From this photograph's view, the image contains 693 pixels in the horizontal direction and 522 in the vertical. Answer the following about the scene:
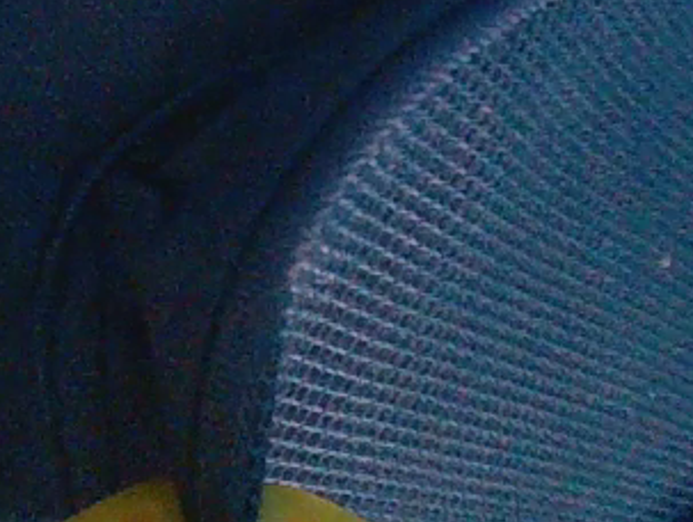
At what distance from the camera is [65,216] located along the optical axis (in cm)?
10.3

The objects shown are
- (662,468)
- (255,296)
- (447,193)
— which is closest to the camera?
(255,296)

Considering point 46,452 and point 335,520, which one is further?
point 46,452

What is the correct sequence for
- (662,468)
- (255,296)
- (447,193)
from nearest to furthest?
(255,296), (447,193), (662,468)

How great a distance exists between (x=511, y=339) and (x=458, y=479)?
0.062 feet

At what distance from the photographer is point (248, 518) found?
0.265 ft

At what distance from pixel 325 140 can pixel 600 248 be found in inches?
2.20

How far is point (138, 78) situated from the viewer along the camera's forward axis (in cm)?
10.4

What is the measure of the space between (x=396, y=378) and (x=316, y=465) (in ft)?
0.047

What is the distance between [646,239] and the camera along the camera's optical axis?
0.451ft

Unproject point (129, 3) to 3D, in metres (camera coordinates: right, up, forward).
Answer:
(-0.025, 0.030, 0.100)

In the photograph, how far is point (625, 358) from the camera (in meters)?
0.139

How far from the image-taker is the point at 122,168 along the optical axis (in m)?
0.104

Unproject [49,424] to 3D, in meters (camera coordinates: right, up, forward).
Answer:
(-0.036, -0.020, 0.105)

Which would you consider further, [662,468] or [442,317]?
[662,468]

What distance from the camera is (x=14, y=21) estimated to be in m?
0.094

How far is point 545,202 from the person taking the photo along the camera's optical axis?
0.391 ft

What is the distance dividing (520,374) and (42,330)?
0.203ft

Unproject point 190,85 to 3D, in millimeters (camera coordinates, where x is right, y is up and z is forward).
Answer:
(-19, 21, 107)

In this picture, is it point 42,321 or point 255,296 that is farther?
point 42,321

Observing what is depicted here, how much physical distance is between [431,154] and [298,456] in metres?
0.035

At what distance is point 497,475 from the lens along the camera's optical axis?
0.403 ft
